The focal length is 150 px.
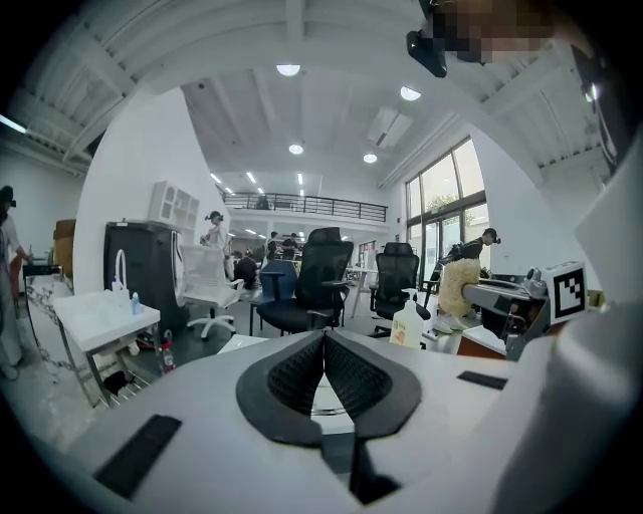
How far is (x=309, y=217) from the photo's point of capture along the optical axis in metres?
5.81

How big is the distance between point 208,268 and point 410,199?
6.47 meters

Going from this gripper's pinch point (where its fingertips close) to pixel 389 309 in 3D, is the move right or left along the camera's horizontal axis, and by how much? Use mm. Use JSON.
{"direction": "right", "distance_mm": 629}

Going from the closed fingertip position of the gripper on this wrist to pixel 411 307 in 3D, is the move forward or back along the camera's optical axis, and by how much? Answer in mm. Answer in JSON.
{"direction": "forward", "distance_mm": 321}

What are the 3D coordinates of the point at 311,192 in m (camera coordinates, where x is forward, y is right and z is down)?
(5.933, -0.386, -2.627)

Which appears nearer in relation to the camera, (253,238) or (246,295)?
(246,295)

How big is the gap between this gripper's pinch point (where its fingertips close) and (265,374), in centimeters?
6.6

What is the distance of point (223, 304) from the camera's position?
3.874ft

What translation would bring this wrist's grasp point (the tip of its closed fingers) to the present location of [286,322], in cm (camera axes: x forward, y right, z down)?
(75.7, -21.7, 35.0)

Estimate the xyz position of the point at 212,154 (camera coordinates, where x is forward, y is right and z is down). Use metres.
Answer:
(4.145, -3.896, -3.673)

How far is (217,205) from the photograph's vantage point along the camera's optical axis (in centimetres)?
338.5

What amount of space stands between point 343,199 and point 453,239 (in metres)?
4.24

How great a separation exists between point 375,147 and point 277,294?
5.43 meters

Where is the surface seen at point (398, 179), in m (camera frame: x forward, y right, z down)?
(5.361, 3.094, -3.114)

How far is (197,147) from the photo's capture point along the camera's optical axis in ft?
7.05

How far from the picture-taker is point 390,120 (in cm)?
315.7

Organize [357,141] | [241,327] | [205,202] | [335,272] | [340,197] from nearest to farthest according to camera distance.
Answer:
[335,272], [241,327], [205,202], [357,141], [340,197]

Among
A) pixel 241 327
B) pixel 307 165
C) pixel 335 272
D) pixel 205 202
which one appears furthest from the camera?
pixel 307 165

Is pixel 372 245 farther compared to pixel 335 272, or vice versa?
pixel 372 245

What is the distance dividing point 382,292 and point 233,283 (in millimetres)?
1581

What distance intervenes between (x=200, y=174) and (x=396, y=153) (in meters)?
5.73

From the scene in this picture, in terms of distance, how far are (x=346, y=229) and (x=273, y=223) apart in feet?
9.38

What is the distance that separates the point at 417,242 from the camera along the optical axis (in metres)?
4.81

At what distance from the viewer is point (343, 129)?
147.98 inches

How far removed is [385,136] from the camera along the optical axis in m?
3.56

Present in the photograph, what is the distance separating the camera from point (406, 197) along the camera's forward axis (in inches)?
210.49
